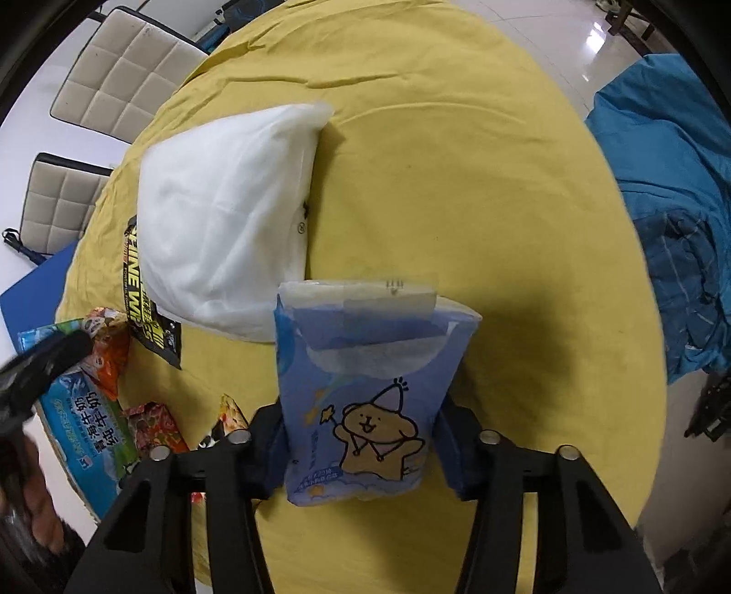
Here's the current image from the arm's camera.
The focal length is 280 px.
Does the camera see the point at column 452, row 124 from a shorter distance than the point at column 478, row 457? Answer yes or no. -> no
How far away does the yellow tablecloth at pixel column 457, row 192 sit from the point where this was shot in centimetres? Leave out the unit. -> 9.8
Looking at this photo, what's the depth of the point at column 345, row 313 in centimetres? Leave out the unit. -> 7.5
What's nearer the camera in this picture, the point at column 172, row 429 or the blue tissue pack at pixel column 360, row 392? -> blue tissue pack at pixel column 360, row 392
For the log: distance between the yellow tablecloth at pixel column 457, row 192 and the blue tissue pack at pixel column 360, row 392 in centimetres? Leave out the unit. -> 8.1
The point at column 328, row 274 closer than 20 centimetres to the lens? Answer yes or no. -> yes
